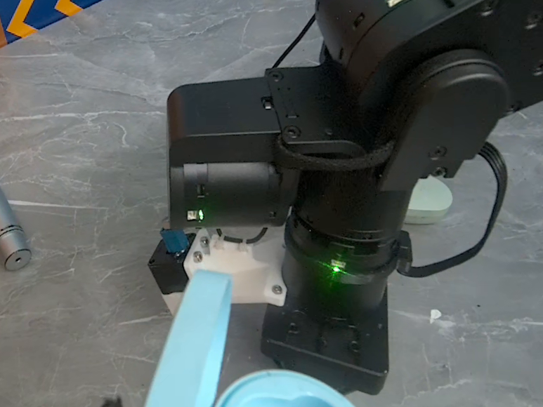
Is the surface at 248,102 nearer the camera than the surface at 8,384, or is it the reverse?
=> It looks like the surface at 248,102 is nearer.
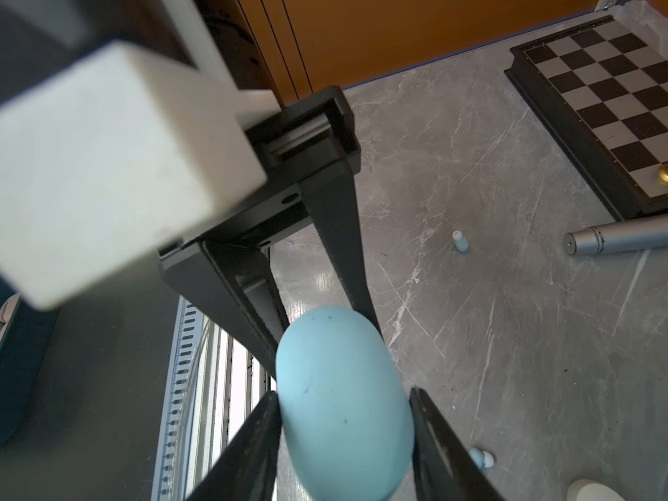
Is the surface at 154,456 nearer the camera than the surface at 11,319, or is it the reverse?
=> It looks like the surface at 154,456 is nearer.
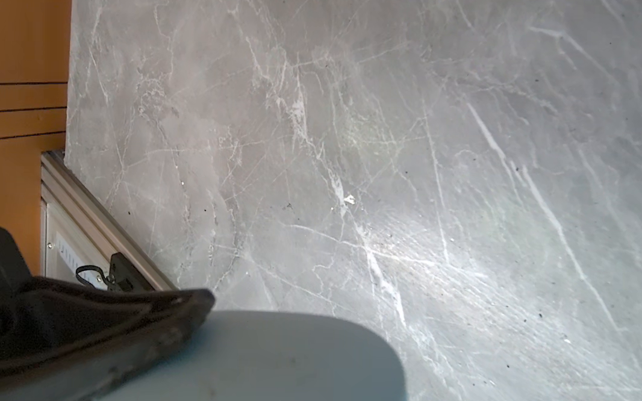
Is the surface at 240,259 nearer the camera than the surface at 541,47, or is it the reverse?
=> It looks like the surface at 541,47 is nearer.
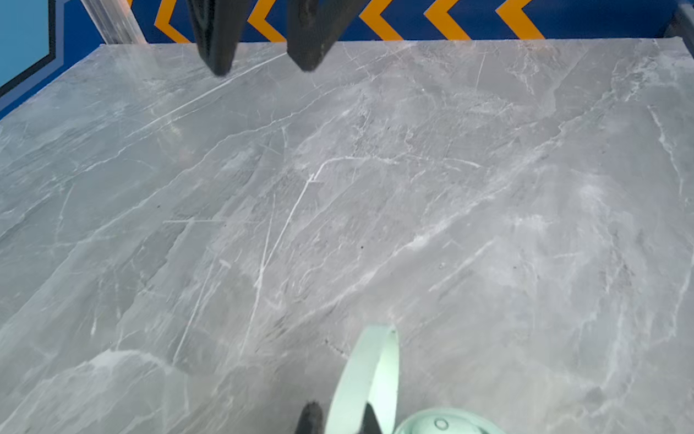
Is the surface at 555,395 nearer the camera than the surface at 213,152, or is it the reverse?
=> It looks like the surface at 555,395 is nearer.
